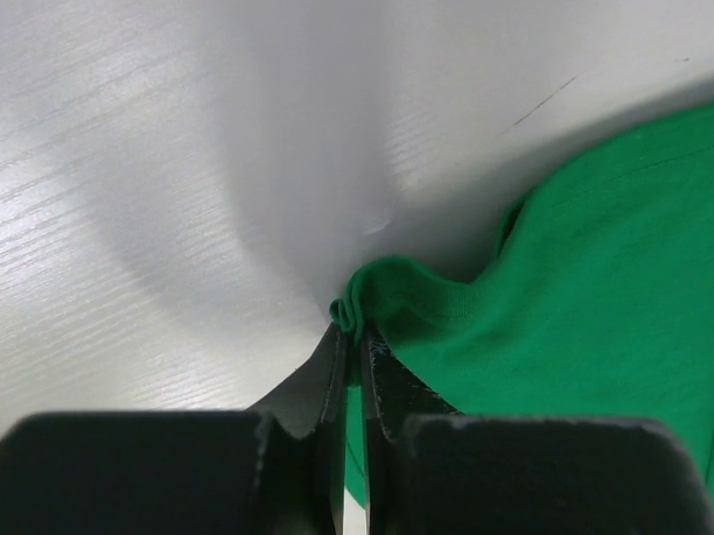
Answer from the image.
> what is distance of the hem located at column 363, row 297 to the camera
13.7cm.
> whats closer to the camera the spot at column 616, row 154 or the spot at column 257, row 97
The spot at column 257, row 97.
> Find the distance between the spot at column 685, row 414 and the camera.
20.7cm.
> If I'm looking through this camera, how far away is the spot at column 281, row 322?
14.4cm.
> Need depth of the spot at column 625, row 203 from the camera.
12.9cm.
